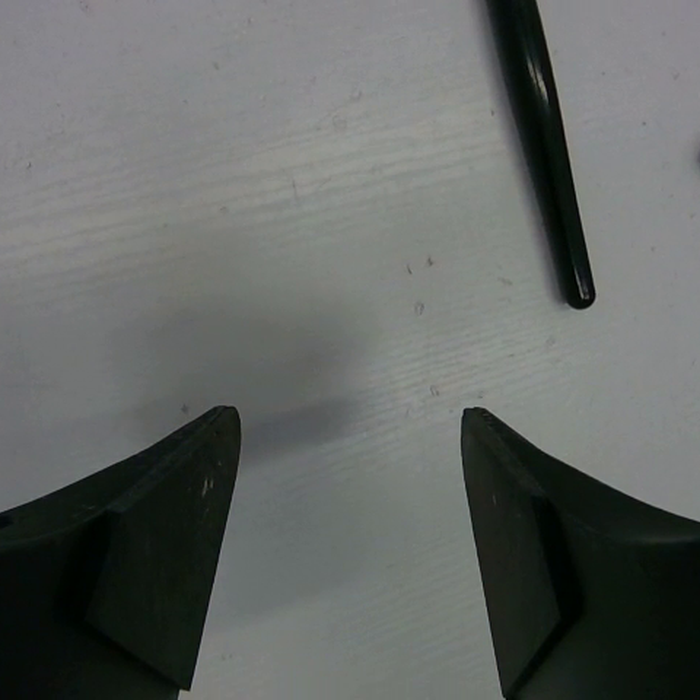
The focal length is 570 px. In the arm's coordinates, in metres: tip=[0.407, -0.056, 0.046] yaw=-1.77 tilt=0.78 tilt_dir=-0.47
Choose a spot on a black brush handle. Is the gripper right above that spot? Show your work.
Black brush handle: pixel (527, 72)
Where the gripper would land: (318, 388)
Gap right in the image ≈ 0.068 m
Gap up in the image ≈ 0.102 m
Image right, in the arm's axes = (cos(yaw), sin(yaw)) = (cos(-1.77), sin(-1.77)) = (-0.198, -0.980)
Image up, in the arm's axes = (-sin(yaw), cos(yaw)) = (0.980, -0.198)
Move = gap right * image right + gap up * image up = 0.068 * (-0.198, -0.980) + 0.102 * (0.980, -0.198) = (0.086, -0.087) m
New position = tip + move = (0.407, -0.056) + (0.086, -0.087) = (0.493, -0.143) m
Length of the move = sqrt(0.086^2 + (-0.087)^2) = 0.122 m
Lined up (within 0.02 m)? 0.122 >= 0.02, so no
